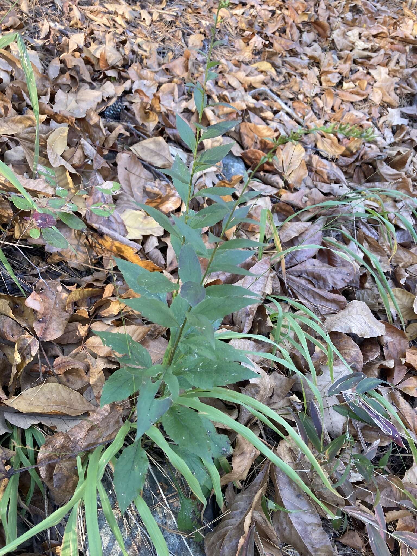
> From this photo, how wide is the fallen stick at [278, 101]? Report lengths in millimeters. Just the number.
11
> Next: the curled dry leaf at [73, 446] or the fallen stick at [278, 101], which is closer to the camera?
curled dry leaf
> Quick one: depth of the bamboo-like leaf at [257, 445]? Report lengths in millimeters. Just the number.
468
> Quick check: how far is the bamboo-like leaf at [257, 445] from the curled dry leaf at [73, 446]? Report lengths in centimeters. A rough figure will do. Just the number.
20
